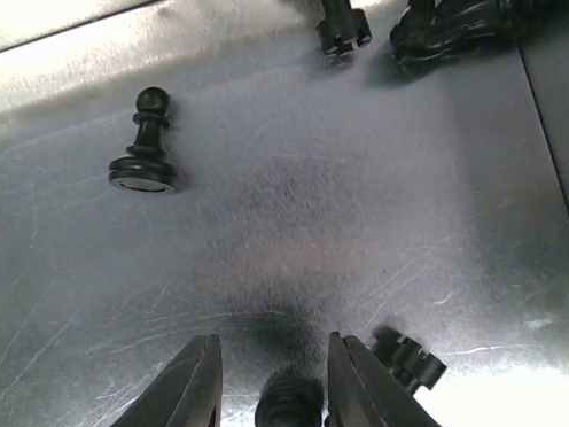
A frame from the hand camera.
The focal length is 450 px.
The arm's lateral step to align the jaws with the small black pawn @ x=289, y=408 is 0.4 centimetres to the right.
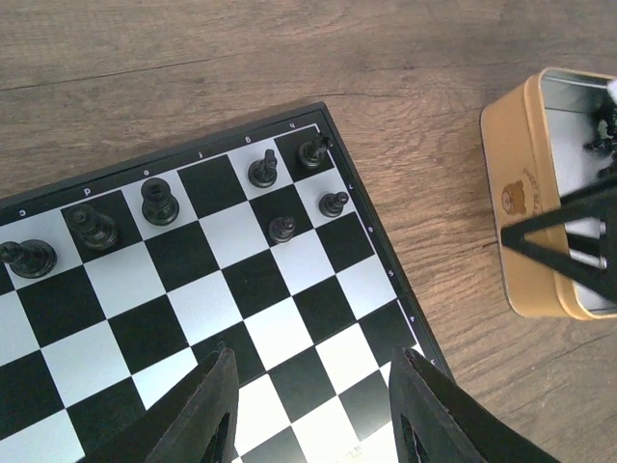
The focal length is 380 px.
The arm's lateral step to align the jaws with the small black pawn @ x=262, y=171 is 2.9 centimetres to the left.
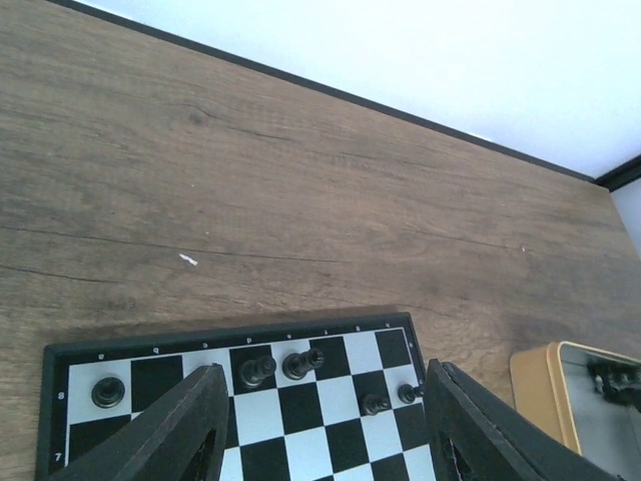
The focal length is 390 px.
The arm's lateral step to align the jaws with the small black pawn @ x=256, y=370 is 4.7 centimetres to the left.
